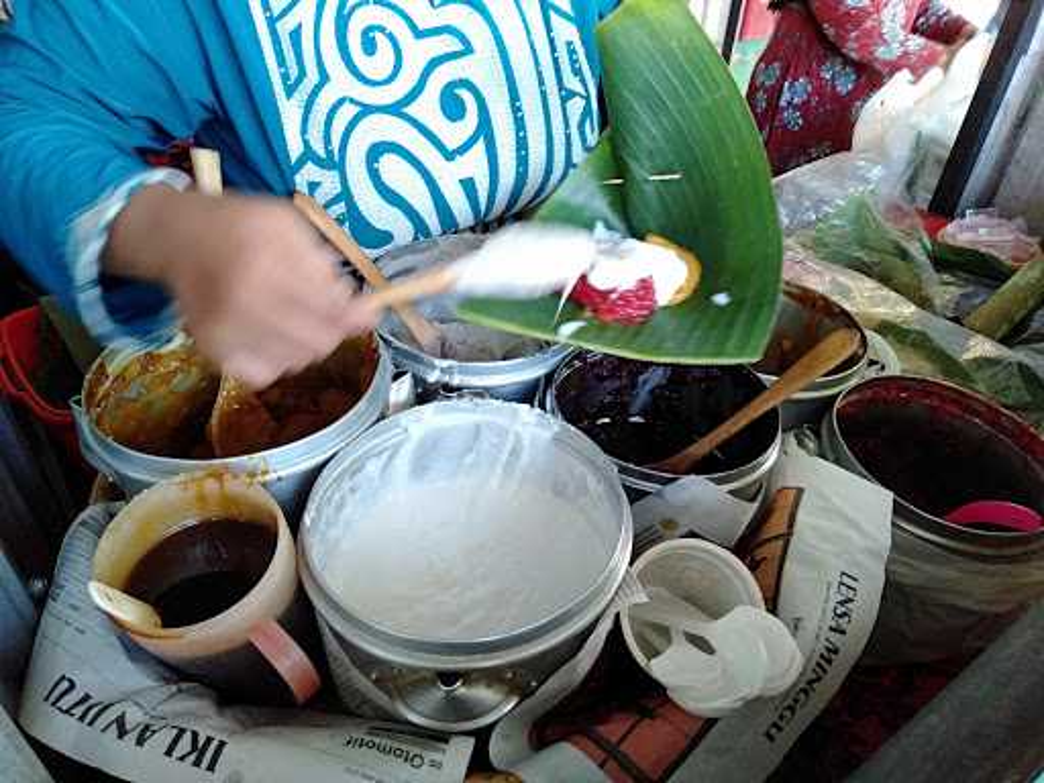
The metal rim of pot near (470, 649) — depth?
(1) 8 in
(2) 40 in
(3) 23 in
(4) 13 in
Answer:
3
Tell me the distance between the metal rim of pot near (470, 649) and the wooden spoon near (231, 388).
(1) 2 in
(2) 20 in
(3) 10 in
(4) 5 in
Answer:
3
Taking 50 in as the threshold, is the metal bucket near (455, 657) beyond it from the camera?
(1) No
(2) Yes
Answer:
1
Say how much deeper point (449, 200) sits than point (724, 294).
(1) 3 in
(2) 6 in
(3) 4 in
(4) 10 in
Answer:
2
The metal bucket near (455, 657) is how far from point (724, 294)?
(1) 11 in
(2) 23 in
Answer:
1
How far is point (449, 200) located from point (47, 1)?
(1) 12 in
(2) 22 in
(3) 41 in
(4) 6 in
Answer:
1
